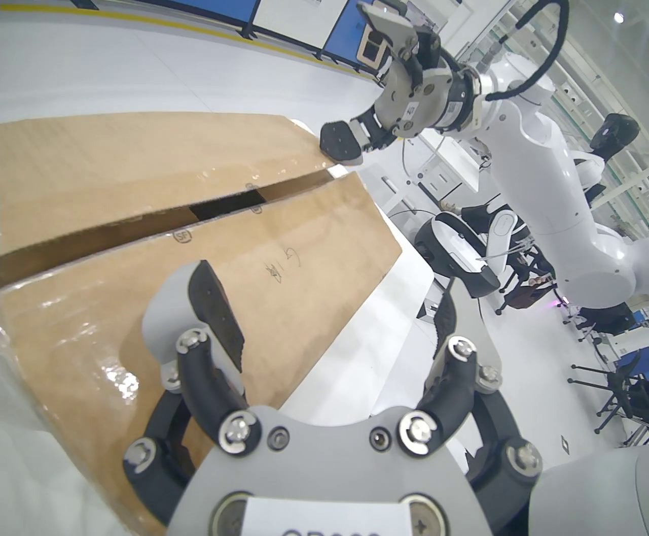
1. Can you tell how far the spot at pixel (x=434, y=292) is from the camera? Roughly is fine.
About 182 cm.
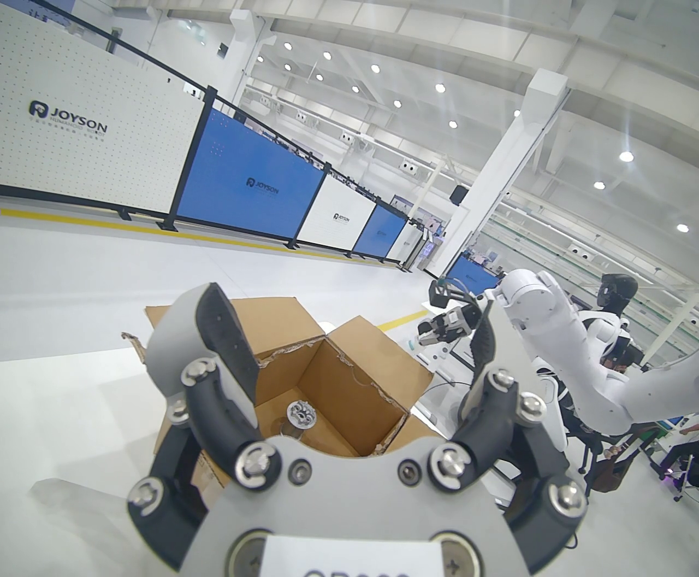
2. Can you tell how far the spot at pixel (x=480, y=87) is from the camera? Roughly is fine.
About 608 cm.
